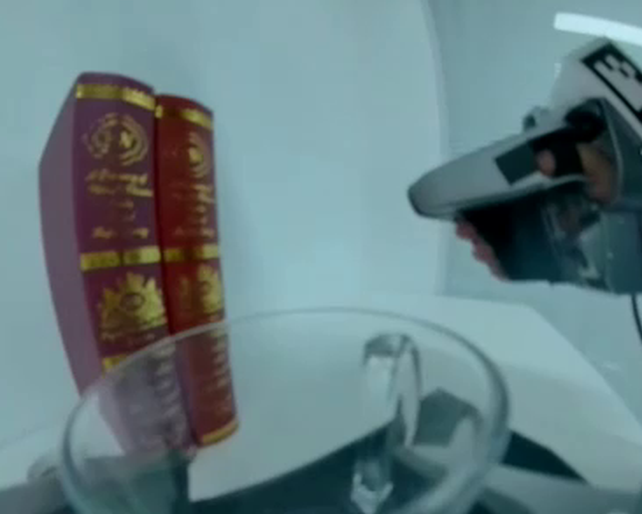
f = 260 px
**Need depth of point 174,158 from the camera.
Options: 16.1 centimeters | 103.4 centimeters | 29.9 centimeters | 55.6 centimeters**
16.1 centimeters

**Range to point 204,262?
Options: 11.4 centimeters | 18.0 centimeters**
18.0 centimeters

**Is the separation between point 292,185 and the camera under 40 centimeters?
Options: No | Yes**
No

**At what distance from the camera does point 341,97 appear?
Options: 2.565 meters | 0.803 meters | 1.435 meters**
0.803 meters

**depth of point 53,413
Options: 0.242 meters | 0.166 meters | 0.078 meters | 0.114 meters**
0.166 meters

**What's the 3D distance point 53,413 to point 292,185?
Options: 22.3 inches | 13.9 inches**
22.3 inches

